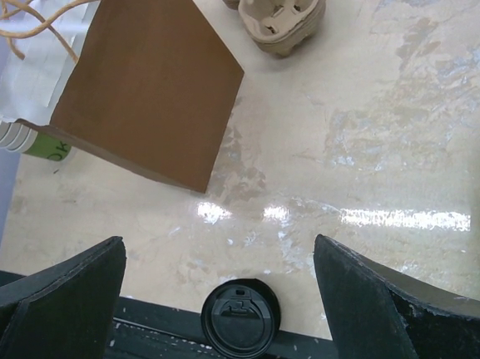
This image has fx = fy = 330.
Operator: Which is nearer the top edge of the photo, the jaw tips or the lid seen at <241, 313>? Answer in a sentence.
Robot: The jaw tips are closer to the top edge than the lid seen at <241, 313>.
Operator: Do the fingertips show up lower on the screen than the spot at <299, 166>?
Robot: Yes.
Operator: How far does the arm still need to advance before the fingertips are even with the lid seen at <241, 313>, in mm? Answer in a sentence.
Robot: Depth-wise, along the approach, the lid seen at <241, 313> lies in front of the fingers by 72 mm.
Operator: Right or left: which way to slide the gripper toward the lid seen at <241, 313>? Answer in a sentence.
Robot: To bring the tool in line with the lid seen at <241, 313>, nudge it right.
